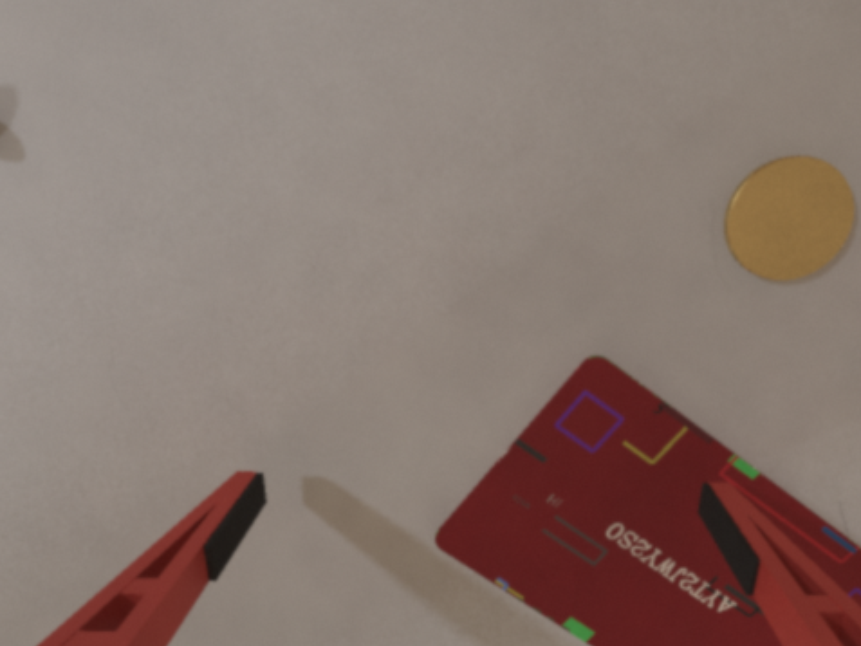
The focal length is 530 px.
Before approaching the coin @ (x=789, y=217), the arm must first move 0.053 meters to the right and 0.051 meters up.
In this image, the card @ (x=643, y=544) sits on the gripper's right.
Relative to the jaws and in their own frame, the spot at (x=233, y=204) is 0.044 meters to the left, 0.052 meters up and 0.010 meters forward.
